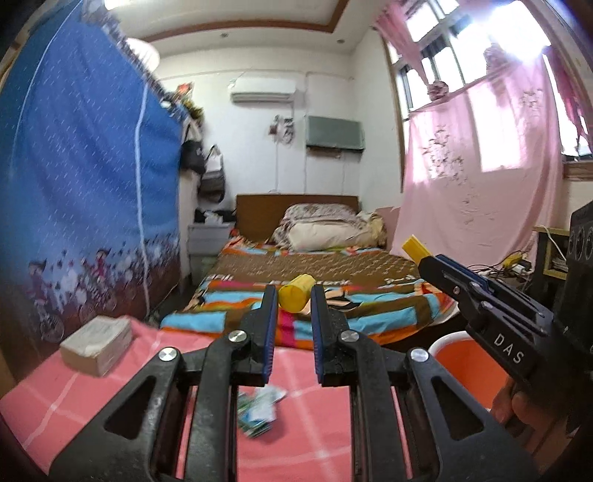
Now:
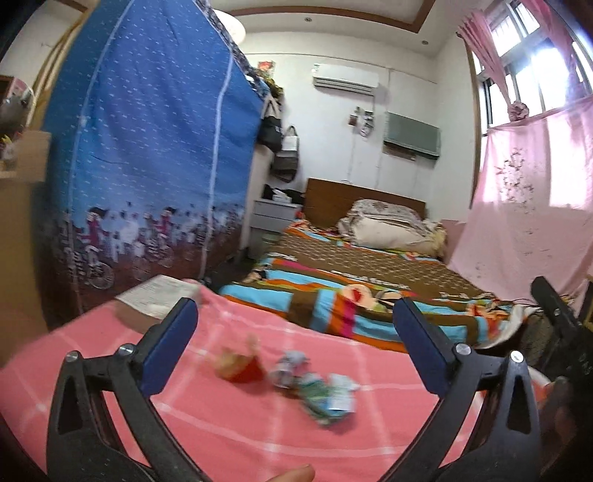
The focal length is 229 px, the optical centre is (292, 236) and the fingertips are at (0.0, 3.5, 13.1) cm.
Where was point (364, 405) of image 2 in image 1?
[294, 411]
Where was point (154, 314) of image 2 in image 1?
[90, 354]
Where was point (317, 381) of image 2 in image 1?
[243, 394]
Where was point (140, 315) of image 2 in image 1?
[80, 358]
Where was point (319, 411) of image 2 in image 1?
[242, 424]
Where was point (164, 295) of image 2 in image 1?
[99, 335]
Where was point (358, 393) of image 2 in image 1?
[285, 400]
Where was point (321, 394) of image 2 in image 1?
[242, 407]
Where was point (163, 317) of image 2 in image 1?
[98, 356]
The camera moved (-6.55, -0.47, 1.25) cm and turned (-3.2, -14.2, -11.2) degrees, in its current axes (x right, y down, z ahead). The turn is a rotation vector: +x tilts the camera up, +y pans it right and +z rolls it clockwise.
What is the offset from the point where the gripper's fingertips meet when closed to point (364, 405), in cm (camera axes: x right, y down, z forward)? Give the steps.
Match in image 1: (294, 411)
Lens distortion: too large to triangulate
Estimated depth ~ 19.5 cm
Right of the camera ~ 8.2 cm
Down from the camera ~ 19.0 cm
From the fingertips = (right, down, depth) - fingertips = (8.2, 19.0, 19.5) - (0.0, 3.5, 13.1) = (8.2, 15.5, 6.4) cm
Is that point where the fingertips would close? no
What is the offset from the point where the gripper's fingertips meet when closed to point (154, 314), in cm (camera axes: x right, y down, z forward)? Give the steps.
Match in image 1: (90, 354)
Lens distortion: too large to triangulate
Estimated depth ~ 24.5 cm
Right of the camera ~ -17.9 cm
Down from the camera ~ 10.1 cm
From the fingertips = (right, down, depth) - fingertips = (-17.9, 10.1, 24.5) - (0.0, 3.5, 13.1) = (-17.9, 6.6, 11.4) cm
Is that point where the fingertips would close? no
